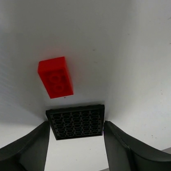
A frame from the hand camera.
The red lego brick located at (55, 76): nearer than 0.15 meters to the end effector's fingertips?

yes

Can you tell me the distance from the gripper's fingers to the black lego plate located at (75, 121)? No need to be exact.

about 1 centimeter

